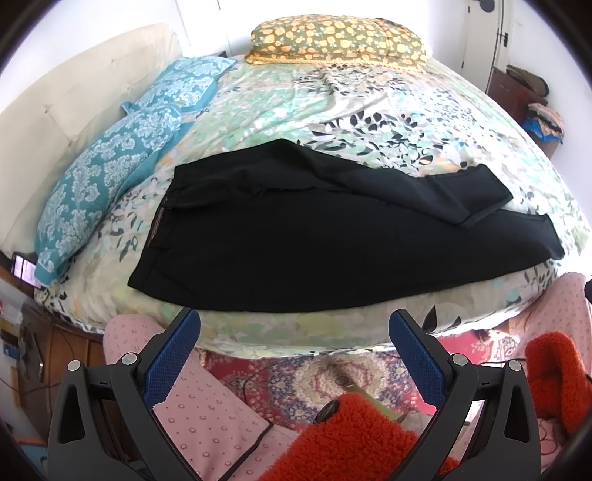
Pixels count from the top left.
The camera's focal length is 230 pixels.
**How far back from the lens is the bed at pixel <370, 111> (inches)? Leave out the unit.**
22.9

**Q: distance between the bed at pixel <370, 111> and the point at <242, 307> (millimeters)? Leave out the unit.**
640

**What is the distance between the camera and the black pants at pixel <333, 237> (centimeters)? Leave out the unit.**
35.1

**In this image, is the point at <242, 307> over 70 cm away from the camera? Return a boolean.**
False

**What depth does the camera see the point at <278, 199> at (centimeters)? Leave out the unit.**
40.7

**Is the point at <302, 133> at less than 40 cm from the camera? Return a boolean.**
False

